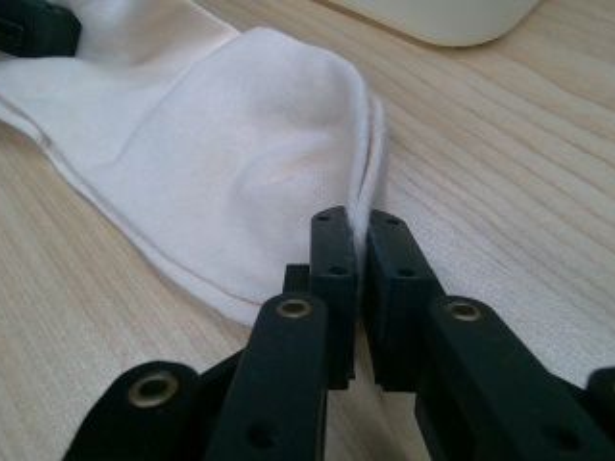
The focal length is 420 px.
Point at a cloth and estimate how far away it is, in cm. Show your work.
Pixel: (206, 125)
Endpoints: (112, 219), (278, 33)
Span in the image = √((278 - 112)² + (219 - 33)²) = 249 px
Physical span ≈ 8.2 cm
Depth = focal length × physical span / span in the image = 420 × 8.2 / 249 = 13.8 cm
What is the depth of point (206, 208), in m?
0.12
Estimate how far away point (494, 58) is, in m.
0.15
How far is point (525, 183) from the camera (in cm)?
12.1
